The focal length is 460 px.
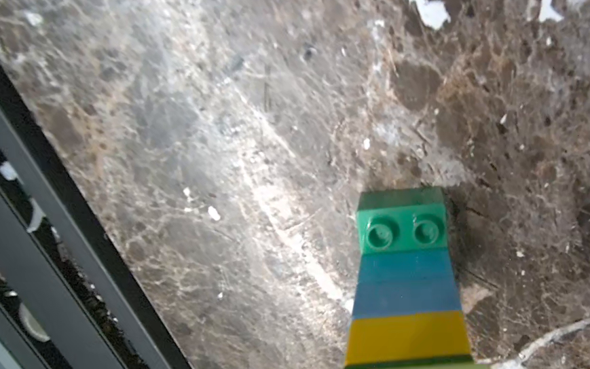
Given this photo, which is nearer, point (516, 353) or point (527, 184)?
point (527, 184)

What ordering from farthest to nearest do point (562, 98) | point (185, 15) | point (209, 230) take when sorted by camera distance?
point (209, 230) > point (185, 15) > point (562, 98)

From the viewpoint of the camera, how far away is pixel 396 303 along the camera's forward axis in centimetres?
12.8

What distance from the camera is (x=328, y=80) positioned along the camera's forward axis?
167 millimetres

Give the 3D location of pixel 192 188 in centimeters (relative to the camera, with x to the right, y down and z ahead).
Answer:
(-3.5, 0.2, 19.0)

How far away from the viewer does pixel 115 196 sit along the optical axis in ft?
0.646

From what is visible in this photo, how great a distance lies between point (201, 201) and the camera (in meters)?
0.190

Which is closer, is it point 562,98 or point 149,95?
point 562,98

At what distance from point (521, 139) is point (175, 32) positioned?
125mm

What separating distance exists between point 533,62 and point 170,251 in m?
0.154

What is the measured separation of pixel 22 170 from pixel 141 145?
4.5 cm

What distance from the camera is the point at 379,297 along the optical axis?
0.132 meters

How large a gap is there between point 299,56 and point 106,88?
6.7 cm

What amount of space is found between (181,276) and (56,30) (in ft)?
0.293

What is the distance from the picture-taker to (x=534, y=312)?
0.574ft

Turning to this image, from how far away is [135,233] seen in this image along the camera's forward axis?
0.200 meters

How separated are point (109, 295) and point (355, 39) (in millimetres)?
139

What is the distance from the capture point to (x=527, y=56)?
5.86 inches

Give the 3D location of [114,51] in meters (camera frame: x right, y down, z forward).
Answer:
(-0.056, -0.040, 0.180)

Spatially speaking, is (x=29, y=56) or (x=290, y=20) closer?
(x=290, y=20)

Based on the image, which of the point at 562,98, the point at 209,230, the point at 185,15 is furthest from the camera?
the point at 209,230

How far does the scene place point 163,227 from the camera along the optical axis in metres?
0.197

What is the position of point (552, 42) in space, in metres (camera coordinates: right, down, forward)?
(0.089, -0.047, 0.146)
